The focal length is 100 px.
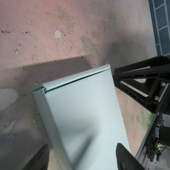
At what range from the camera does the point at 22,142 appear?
95mm

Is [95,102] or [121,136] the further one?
[121,136]

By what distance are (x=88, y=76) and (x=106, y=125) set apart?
0.06m

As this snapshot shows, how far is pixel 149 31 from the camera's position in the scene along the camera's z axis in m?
0.45

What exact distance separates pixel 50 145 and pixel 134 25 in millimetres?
402

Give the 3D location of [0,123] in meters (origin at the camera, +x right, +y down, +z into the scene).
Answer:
(-0.082, 0.034, 0.087)

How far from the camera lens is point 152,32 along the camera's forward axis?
479 millimetres

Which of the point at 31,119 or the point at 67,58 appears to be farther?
the point at 67,58

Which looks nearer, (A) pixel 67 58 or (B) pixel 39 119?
(B) pixel 39 119

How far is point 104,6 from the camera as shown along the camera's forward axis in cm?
23.0

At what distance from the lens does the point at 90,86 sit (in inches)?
4.43

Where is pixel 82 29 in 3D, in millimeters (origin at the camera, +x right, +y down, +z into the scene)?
(-5, -90, 175)

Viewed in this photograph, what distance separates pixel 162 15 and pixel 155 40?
4.08 inches

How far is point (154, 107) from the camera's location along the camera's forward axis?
0.14 metres

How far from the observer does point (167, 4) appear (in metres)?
0.49

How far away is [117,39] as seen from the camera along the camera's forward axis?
253 mm

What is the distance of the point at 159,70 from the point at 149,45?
382mm
